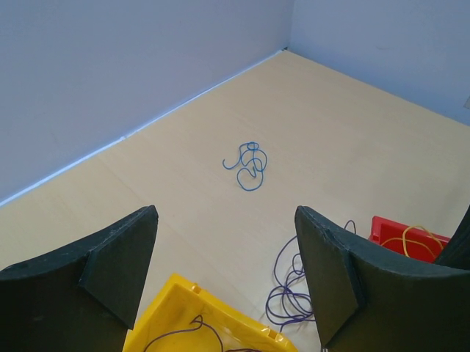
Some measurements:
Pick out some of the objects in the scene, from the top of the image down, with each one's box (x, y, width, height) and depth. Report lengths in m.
- blue cord: [223, 141, 45, 50], 0.526 m
- red plastic bin: [369, 216, 80, 47], 0.361 m
- blue cord: [265, 220, 91, 112], 0.367 m
- yellow plastic bin: [123, 274, 174, 78], 0.335 m

